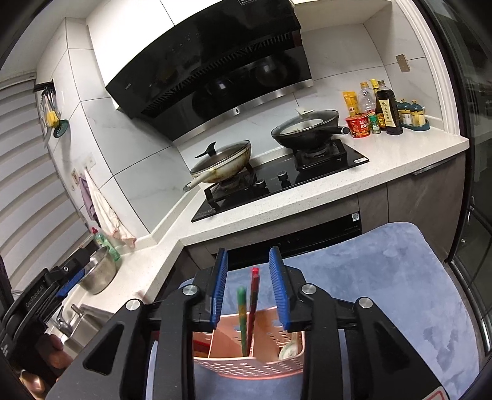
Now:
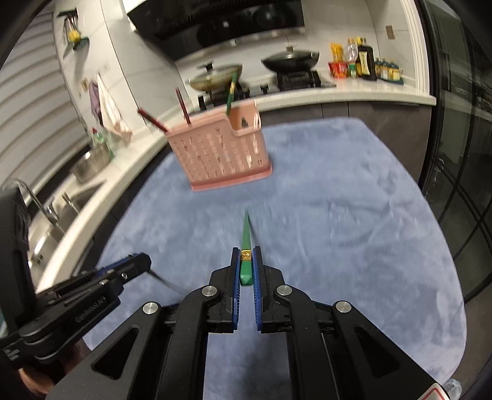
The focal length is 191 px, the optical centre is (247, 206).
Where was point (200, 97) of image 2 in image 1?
[207, 189]
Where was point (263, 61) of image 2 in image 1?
[274, 135]
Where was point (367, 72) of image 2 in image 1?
[393, 124]
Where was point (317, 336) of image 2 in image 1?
on the gripper
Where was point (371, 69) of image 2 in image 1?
[396, 120]
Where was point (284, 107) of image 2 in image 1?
[313, 207]
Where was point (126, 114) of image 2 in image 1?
[125, 217]
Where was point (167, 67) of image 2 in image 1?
[164, 149]
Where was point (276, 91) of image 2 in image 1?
[297, 177]
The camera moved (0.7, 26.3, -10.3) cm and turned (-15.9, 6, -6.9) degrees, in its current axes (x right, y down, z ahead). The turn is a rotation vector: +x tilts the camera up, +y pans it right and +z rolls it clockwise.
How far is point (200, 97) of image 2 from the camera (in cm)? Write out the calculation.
In image 1: (207, 189)
Lens distortion: too large to triangulate
Depth by eye ≈ 90.0 cm
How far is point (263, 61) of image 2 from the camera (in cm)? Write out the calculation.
In image 1: (274, 135)
Lens distortion: too large to triangulate
Depth by eye ≈ 78.4 cm
